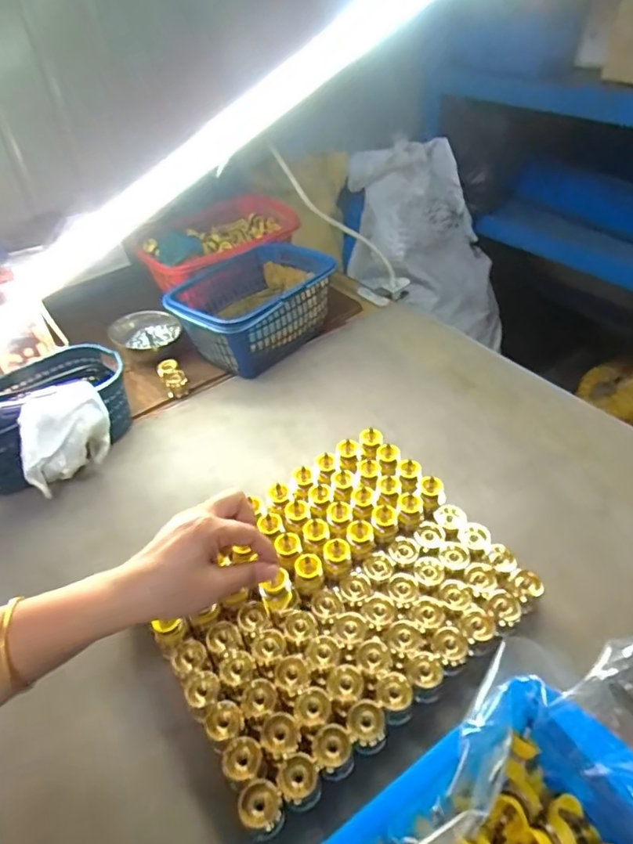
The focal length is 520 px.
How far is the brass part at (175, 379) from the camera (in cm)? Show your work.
Edge pixels: (163, 360), (184, 397)
Actual size ≈ 6.4 cm
Size in pixels = √((184 − 163)² + (397 − 360)²) = 43 px
Depth = focal length × actual size ÷ size in pixels = 520 × 6.4 ÷ 43 = 77.4 cm
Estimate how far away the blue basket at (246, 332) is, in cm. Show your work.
Edge pixels: (196, 349), (332, 257)
Actual size ≈ 26.4 cm
Size in pixels = √((332 − 196)² + (349 − 257)²) = 164 px
Depth = focal length × actual size ÷ size in pixels = 520 × 26.4 ÷ 164 = 83.7 cm
